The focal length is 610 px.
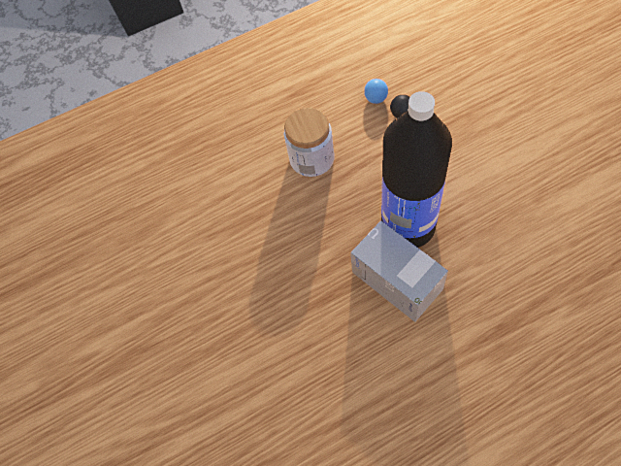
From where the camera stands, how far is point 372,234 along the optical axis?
88.9 cm

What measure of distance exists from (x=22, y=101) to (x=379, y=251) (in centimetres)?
163.9

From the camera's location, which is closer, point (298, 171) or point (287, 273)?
point (287, 273)

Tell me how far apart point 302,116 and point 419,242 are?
271 millimetres

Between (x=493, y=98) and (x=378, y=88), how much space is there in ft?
0.684

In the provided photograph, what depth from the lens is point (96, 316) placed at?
956 mm

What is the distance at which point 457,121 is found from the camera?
1054 millimetres

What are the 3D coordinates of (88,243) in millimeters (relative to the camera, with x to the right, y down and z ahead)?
(-359, 17, 1015)

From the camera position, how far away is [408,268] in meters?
0.860

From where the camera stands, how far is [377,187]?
3.313 feet

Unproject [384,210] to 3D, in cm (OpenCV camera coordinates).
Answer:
(11.0, -3.4, 89.7)

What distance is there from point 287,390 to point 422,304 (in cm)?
22.9

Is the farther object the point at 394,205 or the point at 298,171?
the point at 298,171

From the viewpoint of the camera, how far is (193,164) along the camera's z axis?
3.492ft

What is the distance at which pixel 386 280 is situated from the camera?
0.855m

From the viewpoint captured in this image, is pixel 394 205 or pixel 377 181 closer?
pixel 394 205

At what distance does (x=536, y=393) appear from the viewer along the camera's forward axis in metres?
0.839
